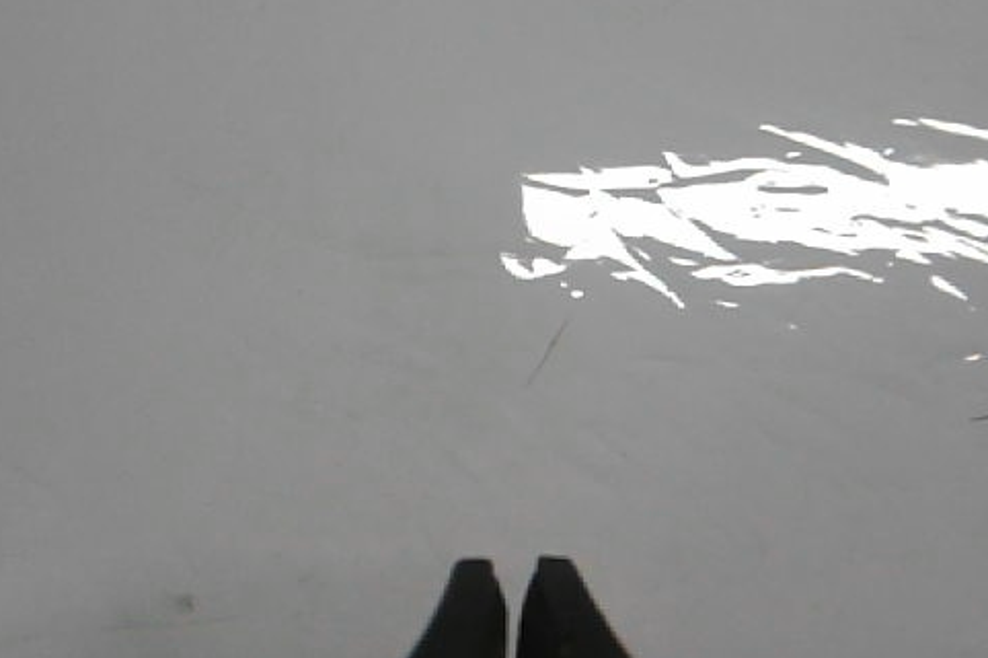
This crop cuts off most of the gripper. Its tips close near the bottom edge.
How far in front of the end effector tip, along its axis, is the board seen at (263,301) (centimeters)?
10.4

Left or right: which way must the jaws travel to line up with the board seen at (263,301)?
left

